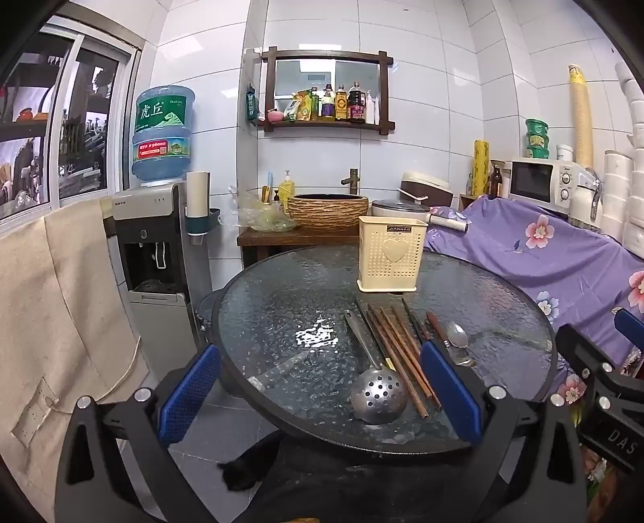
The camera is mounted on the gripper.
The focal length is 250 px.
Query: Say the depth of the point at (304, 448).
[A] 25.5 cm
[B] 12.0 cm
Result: [A] 25.5 cm
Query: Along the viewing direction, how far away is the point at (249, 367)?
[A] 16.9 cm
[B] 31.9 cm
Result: [B] 31.9 cm
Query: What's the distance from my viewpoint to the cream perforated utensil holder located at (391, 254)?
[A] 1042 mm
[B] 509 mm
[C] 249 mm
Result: [B] 509 mm
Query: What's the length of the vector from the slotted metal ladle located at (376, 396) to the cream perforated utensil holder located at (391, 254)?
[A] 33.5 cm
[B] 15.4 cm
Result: [A] 33.5 cm
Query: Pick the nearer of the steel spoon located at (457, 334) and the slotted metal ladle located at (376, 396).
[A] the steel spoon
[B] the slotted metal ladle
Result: [B] the slotted metal ladle
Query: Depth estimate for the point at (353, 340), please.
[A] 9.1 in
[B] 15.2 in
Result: [B] 15.2 in
